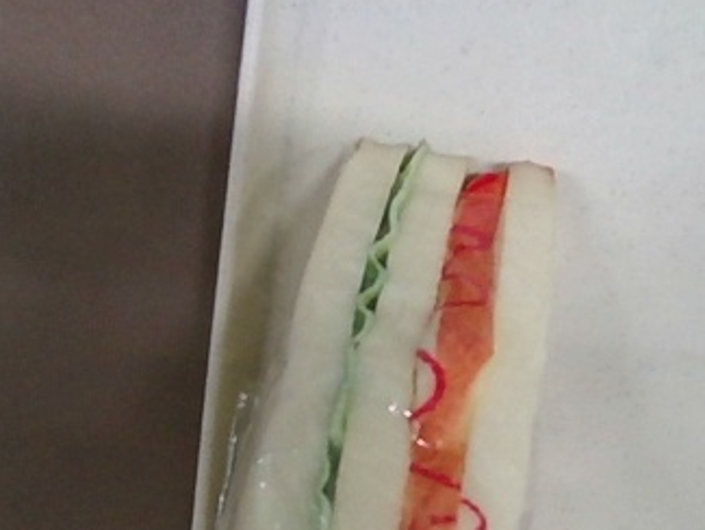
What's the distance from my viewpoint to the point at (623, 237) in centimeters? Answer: 20.4 cm
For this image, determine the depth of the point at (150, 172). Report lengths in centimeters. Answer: 20.8 cm
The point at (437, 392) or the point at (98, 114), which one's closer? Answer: the point at (437, 392)
